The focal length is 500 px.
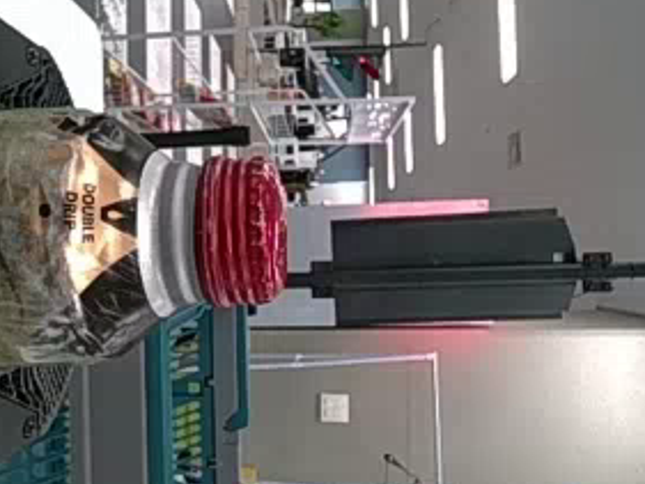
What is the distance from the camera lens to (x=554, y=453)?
2271 millimetres

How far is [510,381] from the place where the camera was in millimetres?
2283

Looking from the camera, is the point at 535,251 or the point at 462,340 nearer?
the point at 535,251

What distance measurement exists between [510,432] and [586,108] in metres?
2.11

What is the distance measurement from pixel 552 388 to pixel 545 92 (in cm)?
238.9

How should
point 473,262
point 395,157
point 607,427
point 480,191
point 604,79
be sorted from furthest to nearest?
point 395,157
point 480,191
point 604,79
point 607,427
point 473,262

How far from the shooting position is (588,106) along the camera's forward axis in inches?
129.04

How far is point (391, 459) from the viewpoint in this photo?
221.6cm

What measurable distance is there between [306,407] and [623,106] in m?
2.38

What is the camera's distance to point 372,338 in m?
2.29

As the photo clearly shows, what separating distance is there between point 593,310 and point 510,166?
70.94 inches

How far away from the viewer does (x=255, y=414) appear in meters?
2.30

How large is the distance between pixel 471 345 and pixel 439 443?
44.9cm

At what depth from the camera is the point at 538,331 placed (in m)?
2.31

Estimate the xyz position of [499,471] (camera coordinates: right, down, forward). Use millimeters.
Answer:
(761, 1004, 2273)

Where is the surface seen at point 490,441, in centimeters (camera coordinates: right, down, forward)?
(72.3, 87.6, 227.7)

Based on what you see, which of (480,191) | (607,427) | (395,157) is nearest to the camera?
(607,427)

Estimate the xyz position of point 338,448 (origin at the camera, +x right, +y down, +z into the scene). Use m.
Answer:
(0.066, 0.940, 2.282)

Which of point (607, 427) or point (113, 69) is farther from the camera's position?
point (607, 427)

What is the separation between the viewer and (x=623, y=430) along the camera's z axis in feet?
7.45

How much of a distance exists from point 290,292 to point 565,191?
2146 mm

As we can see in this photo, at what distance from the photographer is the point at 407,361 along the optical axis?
90.40 inches

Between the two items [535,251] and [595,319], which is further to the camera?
[595,319]
